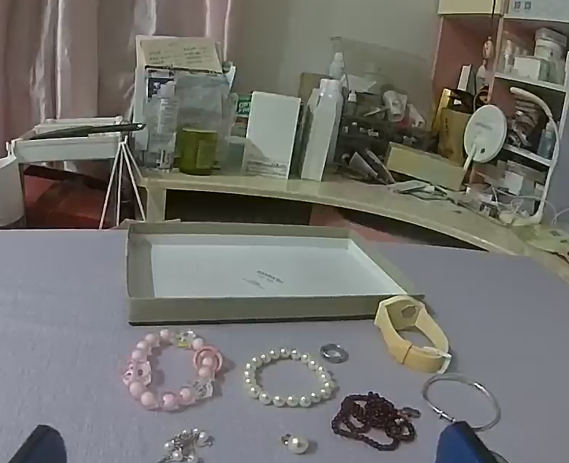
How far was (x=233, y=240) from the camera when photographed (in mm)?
563

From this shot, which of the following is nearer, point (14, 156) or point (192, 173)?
point (14, 156)

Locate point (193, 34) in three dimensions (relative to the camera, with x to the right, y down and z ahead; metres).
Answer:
(-0.240, -0.555, 1.145)

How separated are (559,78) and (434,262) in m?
0.78

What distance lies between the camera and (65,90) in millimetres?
1012

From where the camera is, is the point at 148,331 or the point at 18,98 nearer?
the point at 148,331

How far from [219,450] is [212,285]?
22.1cm

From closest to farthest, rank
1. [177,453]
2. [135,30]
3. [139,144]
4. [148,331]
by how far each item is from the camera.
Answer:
1. [177,453]
2. [148,331]
3. [139,144]
4. [135,30]

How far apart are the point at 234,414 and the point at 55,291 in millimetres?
231

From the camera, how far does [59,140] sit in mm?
729

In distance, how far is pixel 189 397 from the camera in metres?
0.28

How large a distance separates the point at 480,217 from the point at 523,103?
432mm

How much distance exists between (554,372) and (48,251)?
0.58 m

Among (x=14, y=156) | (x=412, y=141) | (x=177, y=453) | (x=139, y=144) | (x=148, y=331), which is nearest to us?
(x=177, y=453)

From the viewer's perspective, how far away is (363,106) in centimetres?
123.0

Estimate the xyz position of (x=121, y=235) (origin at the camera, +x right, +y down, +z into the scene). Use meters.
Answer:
(-0.206, 0.002, 0.543)

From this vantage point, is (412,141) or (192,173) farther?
(412,141)

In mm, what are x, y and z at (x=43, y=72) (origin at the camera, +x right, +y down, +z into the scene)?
(-616, -444, 1007)

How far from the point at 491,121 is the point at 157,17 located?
93.5 centimetres

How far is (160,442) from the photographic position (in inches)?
9.73

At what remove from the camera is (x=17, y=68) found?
3.177 ft

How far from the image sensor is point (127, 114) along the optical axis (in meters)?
1.13

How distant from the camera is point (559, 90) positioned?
0.93 meters
